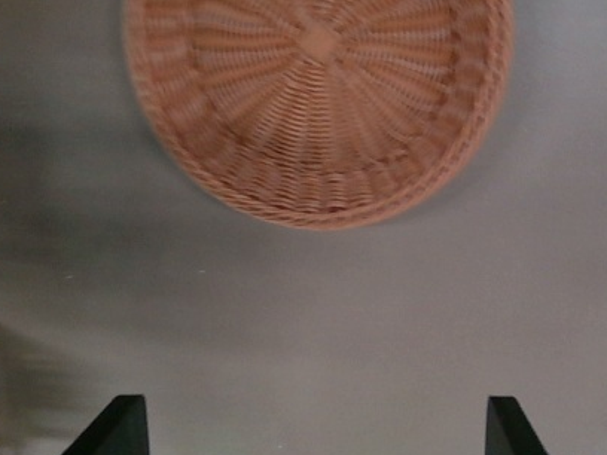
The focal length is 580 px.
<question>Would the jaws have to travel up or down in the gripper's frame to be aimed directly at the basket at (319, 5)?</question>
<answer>up</answer>
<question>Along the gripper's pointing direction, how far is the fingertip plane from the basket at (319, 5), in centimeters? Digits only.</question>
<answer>33.3</answer>
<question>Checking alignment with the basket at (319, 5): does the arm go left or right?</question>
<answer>left</answer>
